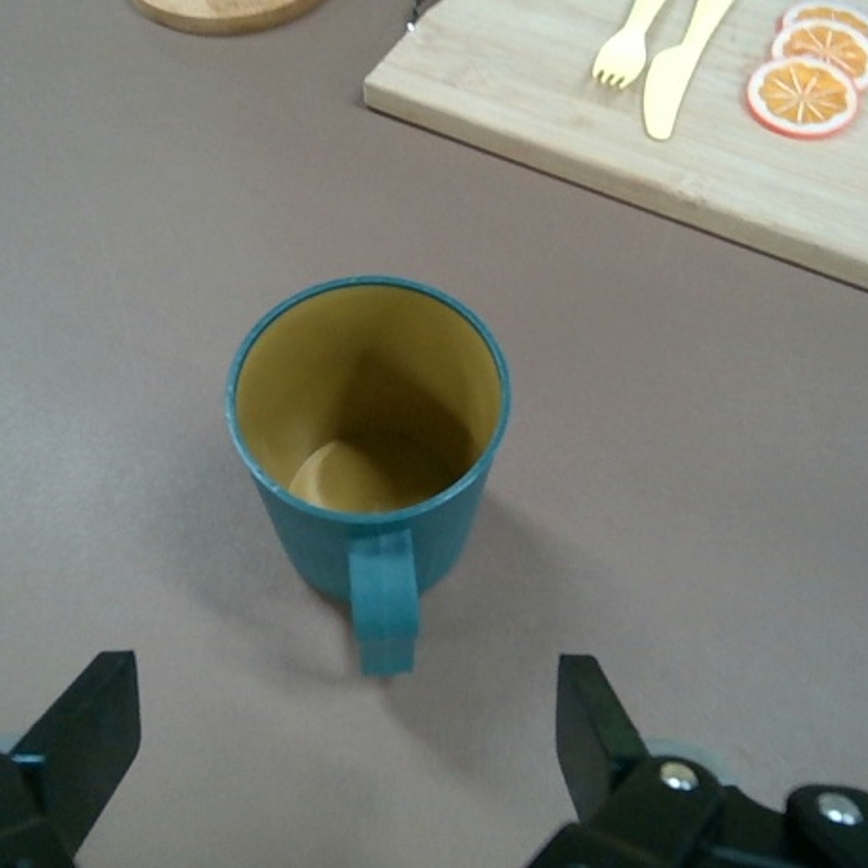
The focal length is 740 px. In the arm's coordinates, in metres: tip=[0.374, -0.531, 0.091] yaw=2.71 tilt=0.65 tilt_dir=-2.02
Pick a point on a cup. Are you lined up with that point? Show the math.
Cup: at (369, 388)
Where the gripper would land, going straight down: (363, 760)
Error right in the image ≈ 0.003 m
Error up in the image ≈ 0.126 m
Image right, in the arm's axes = (cos(yaw), sin(yaw)) = (cos(2.71), sin(2.71)) = (-0.908, 0.418)
Image up, in the arm's axes = (-sin(yaw), cos(yaw)) = (-0.418, -0.908)
Move = error right × image right + error up × image up = 0.003 × (-0.908, 0.418) + 0.126 × (-0.418, -0.908) = (-0.055, -0.113) m
Target = tip + move = (0.374, -0.531) + (-0.055, -0.113) = (0.319, -0.644) m
Length of the move = √((-0.055)² + (-0.113)²) = 0.126 m
Lined up (within 0.02 m)? 0.126 ≥ 0.02, so no
